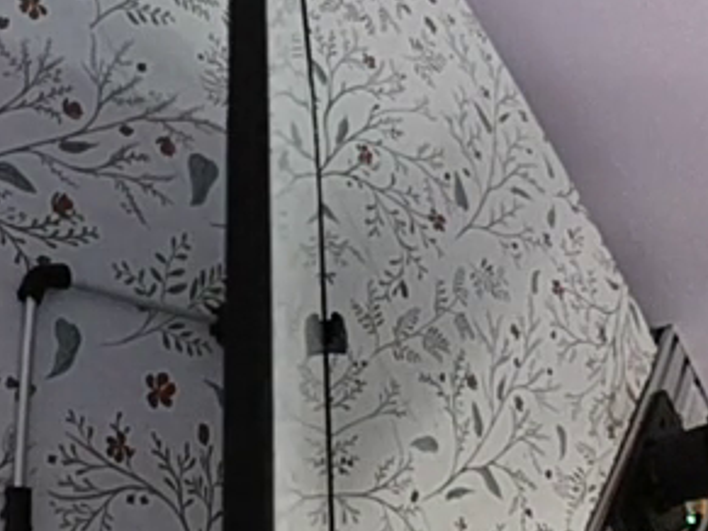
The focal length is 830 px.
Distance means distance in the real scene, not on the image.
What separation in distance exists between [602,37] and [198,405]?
0.581 metres

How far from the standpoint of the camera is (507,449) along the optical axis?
54.4 cm

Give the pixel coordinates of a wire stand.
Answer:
[23, 456]

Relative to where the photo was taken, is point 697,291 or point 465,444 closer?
point 465,444

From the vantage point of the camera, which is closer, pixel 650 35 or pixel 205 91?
pixel 205 91

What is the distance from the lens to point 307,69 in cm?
52.8

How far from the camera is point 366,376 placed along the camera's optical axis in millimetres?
464

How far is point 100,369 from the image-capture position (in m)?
0.340

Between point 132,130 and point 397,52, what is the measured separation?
287 millimetres

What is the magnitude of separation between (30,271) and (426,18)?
0.468m

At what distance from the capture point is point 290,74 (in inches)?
20.14

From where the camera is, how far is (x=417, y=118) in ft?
2.005

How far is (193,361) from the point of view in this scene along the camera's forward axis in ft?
1.239

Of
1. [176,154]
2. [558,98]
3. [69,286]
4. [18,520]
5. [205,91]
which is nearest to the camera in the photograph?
[18,520]

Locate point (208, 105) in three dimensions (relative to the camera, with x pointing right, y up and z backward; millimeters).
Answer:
(-80, 88, -448)

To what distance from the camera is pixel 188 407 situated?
367 millimetres

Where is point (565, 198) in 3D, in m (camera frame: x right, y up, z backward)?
(0.200, 0.060, -0.765)

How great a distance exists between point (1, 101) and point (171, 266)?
112 millimetres
